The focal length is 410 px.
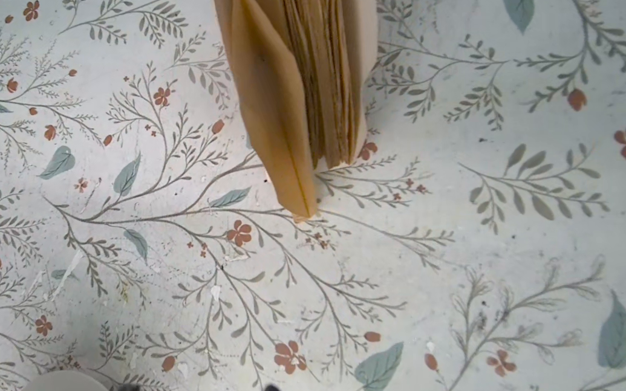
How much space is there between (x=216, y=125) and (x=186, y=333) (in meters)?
0.132

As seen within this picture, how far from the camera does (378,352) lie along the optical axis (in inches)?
10.08

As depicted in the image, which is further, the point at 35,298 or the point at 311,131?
the point at 35,298

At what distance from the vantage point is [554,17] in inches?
10.37

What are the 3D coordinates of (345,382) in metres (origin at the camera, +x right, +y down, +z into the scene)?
(0.015, 0.102, 0.256)

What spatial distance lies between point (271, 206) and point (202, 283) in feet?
0.217

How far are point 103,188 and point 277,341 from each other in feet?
0.509

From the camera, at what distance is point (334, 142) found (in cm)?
23.2

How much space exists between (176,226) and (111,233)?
0.166 ft

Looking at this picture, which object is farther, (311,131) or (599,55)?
(599,55)

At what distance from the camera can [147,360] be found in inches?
10.26

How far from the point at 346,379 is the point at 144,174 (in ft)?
0.580

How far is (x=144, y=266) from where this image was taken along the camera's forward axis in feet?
0.869

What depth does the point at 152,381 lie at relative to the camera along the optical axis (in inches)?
10.23

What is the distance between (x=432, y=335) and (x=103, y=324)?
20.9 centimetres

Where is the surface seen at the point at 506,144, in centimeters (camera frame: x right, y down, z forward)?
(10.1, -2.7, 26.0)

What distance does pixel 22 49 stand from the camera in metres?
0.279

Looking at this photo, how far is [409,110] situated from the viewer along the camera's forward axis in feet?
0.866

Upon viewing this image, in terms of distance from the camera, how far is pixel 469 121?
0.860 feet

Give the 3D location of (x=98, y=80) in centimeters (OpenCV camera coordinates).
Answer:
(-16.0, -8.2, 27.5)
